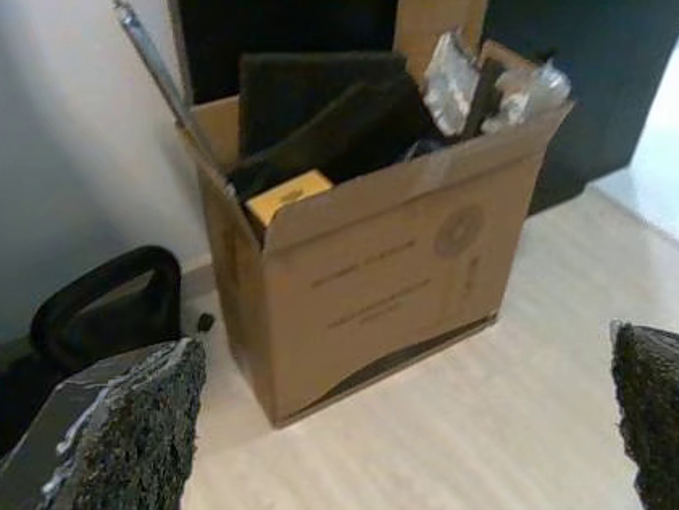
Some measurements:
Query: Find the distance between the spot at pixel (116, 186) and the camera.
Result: 95.7cm
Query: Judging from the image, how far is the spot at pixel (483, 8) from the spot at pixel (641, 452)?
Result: 90.2cm
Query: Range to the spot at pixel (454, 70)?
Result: 86.8cm
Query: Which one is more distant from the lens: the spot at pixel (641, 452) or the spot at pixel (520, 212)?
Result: the spot at pixel (520, 212)
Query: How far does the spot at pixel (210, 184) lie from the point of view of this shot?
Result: 77.1cm
